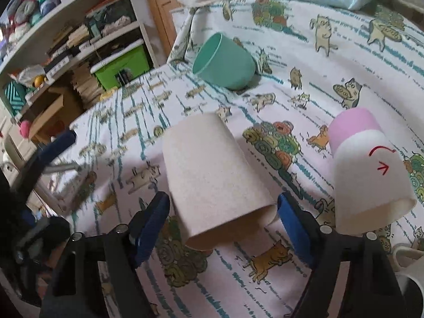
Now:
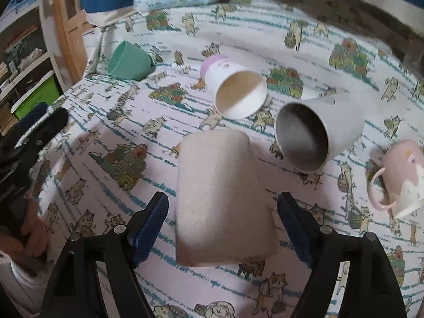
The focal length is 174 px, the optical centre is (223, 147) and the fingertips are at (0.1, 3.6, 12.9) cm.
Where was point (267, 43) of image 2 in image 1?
out of view
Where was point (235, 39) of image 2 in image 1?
[391, 91]
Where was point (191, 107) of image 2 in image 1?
[300, 186]
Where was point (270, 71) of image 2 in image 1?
[411, 155]
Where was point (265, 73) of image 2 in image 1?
[405, 153]
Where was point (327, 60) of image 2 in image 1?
out of view
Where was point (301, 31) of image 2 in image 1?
out of view
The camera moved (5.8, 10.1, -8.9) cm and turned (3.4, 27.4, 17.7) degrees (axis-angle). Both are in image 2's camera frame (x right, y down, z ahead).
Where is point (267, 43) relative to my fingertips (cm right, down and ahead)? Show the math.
Match in image 1: out of view, so can't triangulate
Depth ≈ 24.6 cm
Right of the camera ≈ 7.5 cm
Down from the camera ≈ -17.5 cm
Offset = (right, down, depth) - fingertips = (7.5, -17.5, 24.6) - (0.1, 3.6, 12.9) = (7.4, -21.1, 11.7) cm
Between the fingers? no
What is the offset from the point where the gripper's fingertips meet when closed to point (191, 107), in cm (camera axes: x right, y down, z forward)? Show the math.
Match in image 1: (300, 186)
Lens distortion: small
With the camera's turn undone = (300, 186) rotated by (-3.4, -27.4, -17.7) degrees = (223, 182)
Parallax in y = 182 - 107 = 75 px
Pixels from centre = 182 - 147 = 35 px
Depth = (focal length × move down - pixels from centre × move ahead) / parallax = (174 × 10.1 - 35 × (-8.9)) / 75 = (1757.4 - (-311.5)) / 75 = 2068.9 / 75 = 27.6 cm
Right of the camera ≈ -5.2 cm
Down from the camera ≈ -6.7 cm
Offset = (right, down, depth) - fingertips = (-5.2, -6.7, 27.6) - (0.1, 3.6, 12.9) = (-5.3, -10.3, 14.7) cm
Between the fingers? no
